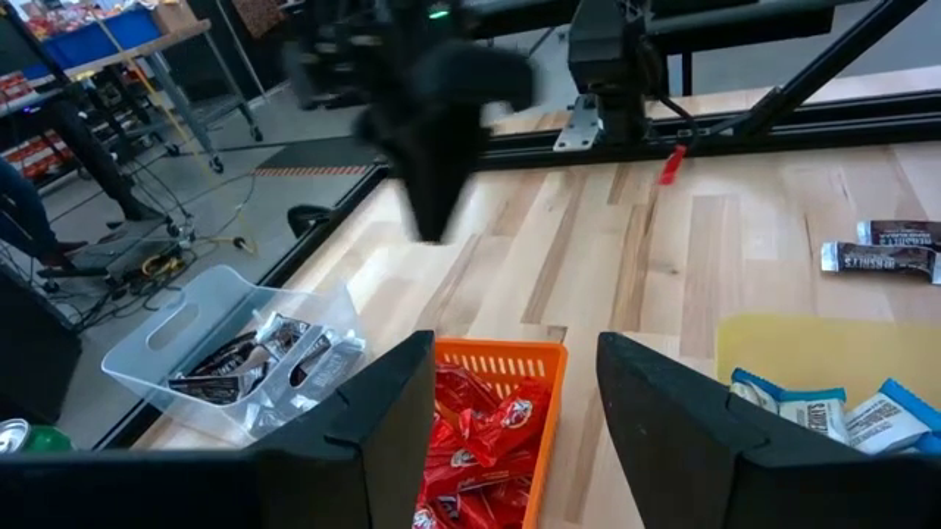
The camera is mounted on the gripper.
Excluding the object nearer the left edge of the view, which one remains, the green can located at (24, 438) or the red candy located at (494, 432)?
the red candy
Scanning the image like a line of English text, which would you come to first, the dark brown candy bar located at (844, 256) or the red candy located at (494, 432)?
the red candy
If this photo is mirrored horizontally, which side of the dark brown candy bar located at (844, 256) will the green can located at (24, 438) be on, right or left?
right
